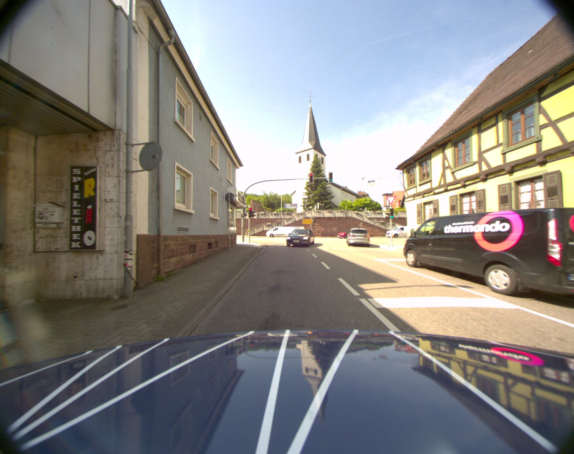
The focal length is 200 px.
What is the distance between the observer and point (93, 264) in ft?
11.1

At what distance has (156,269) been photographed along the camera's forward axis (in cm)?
534

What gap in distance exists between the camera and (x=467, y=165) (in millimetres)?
9946

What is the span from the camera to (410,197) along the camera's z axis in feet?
49.2

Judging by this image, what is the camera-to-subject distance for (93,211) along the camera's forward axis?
137 inches

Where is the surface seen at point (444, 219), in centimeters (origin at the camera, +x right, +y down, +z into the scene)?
(910, -56, 1172)

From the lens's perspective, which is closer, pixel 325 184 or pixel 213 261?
pixel 213 261

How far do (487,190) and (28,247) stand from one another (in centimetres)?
1450

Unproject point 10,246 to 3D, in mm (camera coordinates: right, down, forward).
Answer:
(-4478, 283, 3252)

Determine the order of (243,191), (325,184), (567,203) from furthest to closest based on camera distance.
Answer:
(325,184) > (243,191) > (567,203)

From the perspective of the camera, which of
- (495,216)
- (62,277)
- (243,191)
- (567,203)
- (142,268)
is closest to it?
(62,277)

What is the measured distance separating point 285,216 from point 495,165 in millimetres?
35956

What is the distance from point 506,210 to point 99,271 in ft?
43.1

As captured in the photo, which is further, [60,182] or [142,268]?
[142,268]

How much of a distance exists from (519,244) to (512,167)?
5.91m

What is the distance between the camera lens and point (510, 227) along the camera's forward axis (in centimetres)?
451

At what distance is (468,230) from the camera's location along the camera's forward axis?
558 cm

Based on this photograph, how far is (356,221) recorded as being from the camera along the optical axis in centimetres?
4023

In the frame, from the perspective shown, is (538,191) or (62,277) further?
(538,191)

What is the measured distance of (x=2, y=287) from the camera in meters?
3.22

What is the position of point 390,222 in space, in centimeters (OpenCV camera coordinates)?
(2196, -152, 4333)

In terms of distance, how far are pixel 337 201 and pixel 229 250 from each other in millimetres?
47226

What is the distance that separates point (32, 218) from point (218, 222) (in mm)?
7842
